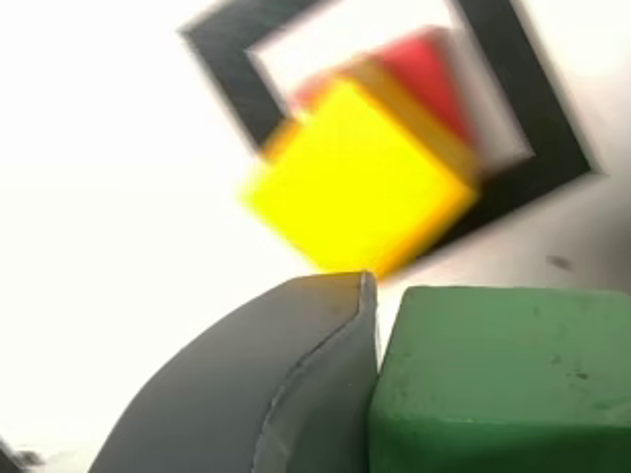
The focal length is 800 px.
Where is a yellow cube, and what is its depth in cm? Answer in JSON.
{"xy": [368, 179], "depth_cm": 18.4}
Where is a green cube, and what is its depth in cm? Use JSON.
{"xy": [516, 435], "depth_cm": 10.3}
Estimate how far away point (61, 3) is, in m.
0.254
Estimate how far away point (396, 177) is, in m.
0.183
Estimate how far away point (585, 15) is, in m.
0.236
